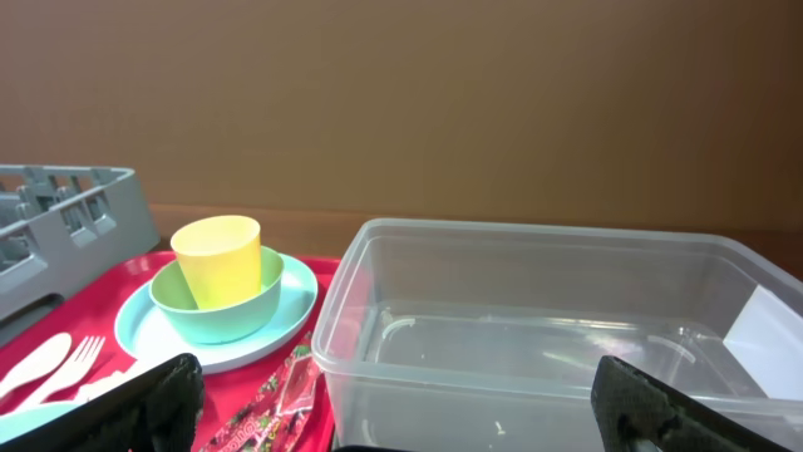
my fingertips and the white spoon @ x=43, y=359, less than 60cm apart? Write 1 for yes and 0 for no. 1
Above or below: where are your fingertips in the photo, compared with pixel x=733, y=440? Above
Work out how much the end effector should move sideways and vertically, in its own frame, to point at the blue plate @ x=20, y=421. 26.3cm to the left, 17.0cm down
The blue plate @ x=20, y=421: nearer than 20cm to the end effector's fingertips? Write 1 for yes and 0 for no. 0
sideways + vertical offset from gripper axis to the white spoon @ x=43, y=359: 29.6cm to the left, 17.0cm down
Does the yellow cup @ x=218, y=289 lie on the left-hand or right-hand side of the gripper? Left
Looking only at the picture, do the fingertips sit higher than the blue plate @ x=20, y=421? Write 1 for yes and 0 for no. 1
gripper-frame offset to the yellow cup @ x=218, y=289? 15.6cm to the left, 12.5cm down, 22.2cm forward
